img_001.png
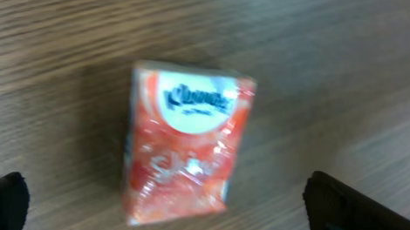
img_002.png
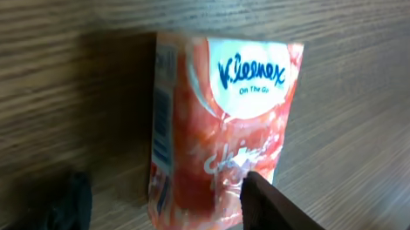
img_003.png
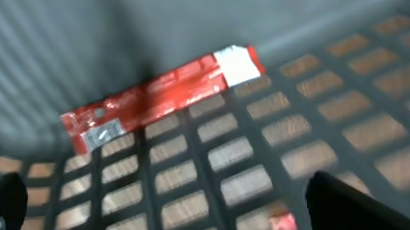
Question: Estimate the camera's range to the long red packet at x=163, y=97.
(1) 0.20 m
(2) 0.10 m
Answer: 1

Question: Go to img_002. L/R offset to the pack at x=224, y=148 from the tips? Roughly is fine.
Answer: right: 0.02 m

